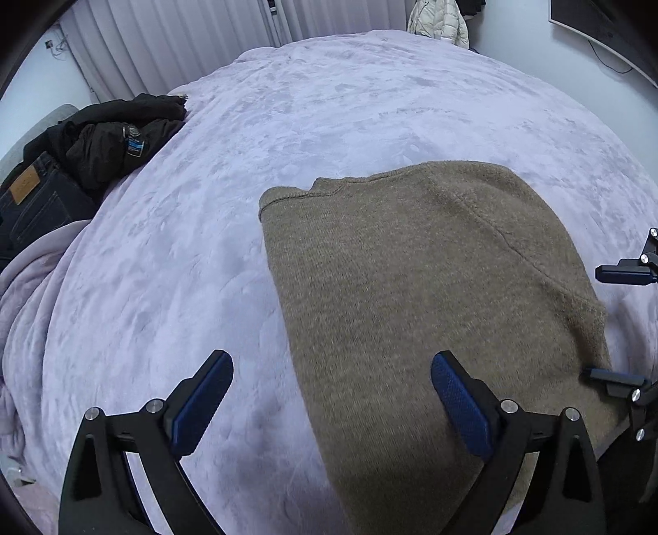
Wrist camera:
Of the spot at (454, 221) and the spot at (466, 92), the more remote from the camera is the spot at (466, 92).
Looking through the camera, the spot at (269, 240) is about 190 mm away.
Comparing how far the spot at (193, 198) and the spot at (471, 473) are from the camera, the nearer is the spot at (471, 473).
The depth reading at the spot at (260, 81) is 526 mm.
